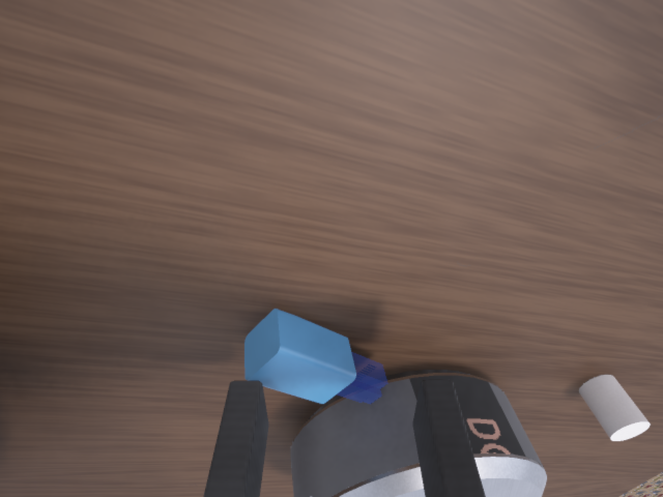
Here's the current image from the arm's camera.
Could you work out the distance between the cap at [613, 408] and the can at [385, 444] (centimetres)? Roughly is fine. Tell me briefly.

The distance is about 10 centimeters.

How far back from the plug at [309, 361] is the cap at [613, 408] along the optical axis (centimetres)? Roughly is fine. Tell me briefly.

Something like 5 centimeters.

Which object lies further away from the lens, the can at [385, 444] or point [105, 80]? Tell me briefly.

That would be the can at [385, 444].

